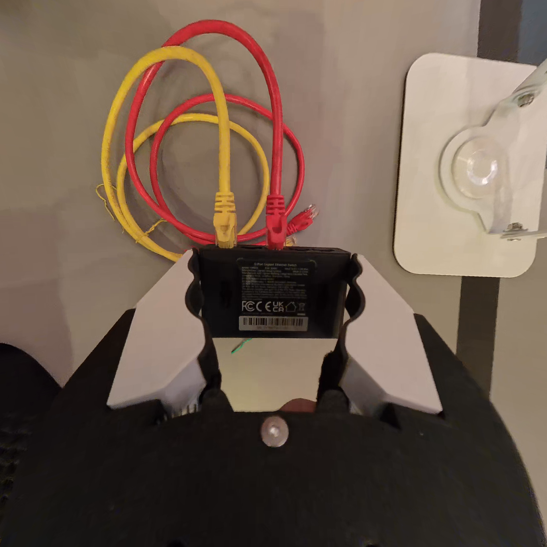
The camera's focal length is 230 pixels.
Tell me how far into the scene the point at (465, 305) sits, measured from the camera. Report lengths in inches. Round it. It's 10 inches away.
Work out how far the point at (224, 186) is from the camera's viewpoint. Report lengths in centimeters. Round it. It's about 13 centimeters away.
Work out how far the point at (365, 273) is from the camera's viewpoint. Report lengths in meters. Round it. The depth is 0.11 meters.
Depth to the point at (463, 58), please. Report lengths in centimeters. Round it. The point at (463, 58) sits about 24 centimeters away.
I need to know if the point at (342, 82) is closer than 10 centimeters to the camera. No
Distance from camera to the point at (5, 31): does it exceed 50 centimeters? No
